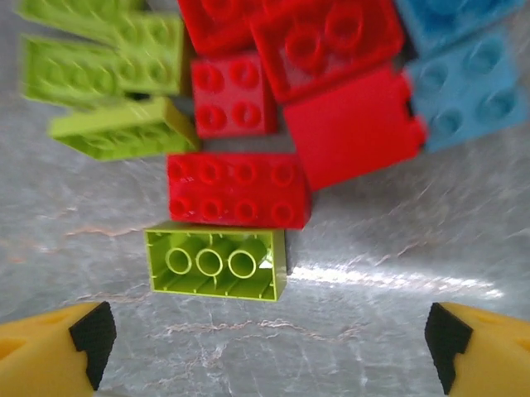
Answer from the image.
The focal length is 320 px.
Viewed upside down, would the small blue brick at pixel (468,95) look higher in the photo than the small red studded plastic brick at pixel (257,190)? No.
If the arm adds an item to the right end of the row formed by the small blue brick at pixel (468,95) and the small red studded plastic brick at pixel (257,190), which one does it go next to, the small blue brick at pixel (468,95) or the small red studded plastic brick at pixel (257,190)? The small blue brick.
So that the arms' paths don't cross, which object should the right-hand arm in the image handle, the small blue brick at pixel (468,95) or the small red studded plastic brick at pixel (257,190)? The small blue brick.
